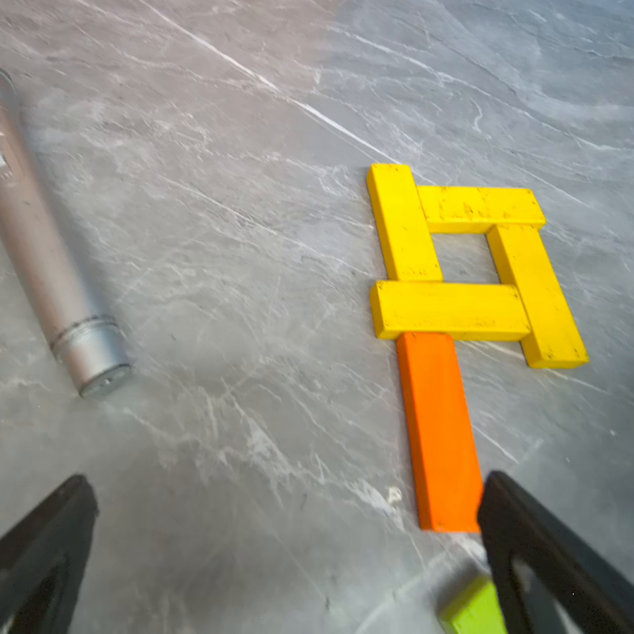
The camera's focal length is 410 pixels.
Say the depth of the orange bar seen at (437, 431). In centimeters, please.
Approx. 20.4 cm.
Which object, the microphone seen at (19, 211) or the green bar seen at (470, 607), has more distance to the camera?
The microphone.
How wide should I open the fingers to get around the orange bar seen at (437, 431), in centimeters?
Approx. 3.2 cm.
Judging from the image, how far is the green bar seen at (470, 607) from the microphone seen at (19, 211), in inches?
Approx. 10.8 in.
